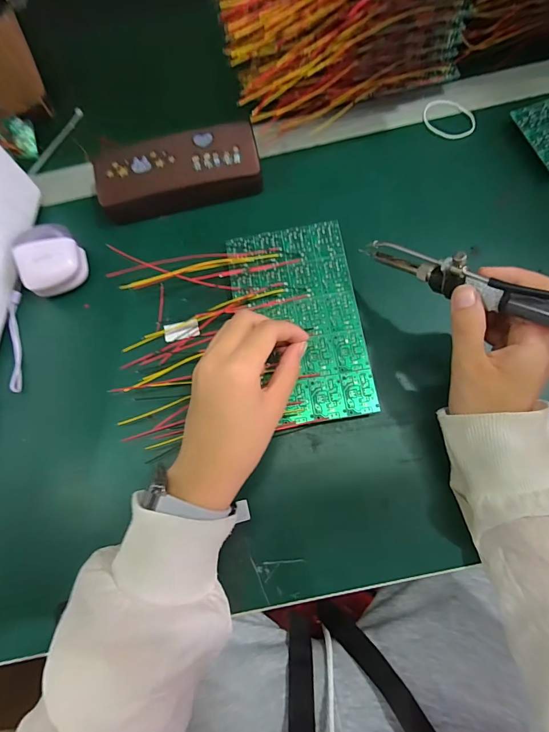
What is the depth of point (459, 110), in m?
0.36
